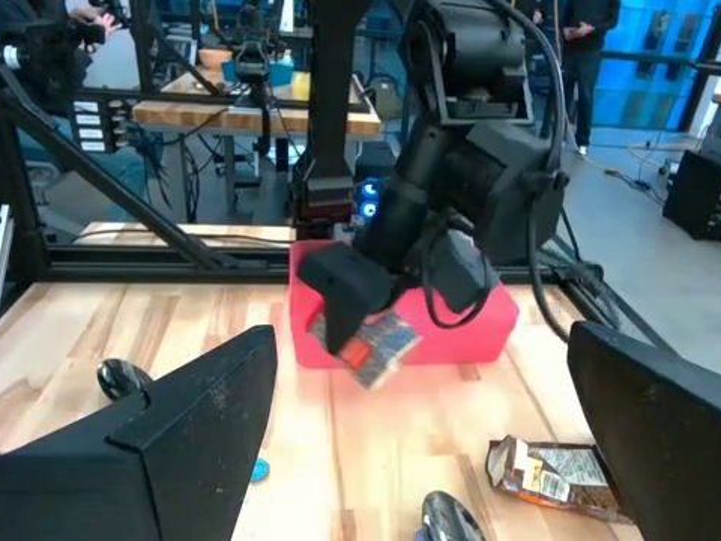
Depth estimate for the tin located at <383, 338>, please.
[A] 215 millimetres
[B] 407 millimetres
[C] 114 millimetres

[B]

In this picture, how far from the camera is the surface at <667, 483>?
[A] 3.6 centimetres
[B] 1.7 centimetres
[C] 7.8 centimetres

[C]

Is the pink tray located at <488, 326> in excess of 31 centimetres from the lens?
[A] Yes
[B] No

[A]

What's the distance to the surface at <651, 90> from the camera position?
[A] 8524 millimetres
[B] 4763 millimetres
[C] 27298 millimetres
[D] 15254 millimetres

[B]

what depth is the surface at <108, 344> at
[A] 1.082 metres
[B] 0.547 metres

[B]

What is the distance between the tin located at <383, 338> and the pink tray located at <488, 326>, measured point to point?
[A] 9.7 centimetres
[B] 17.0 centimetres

[B]

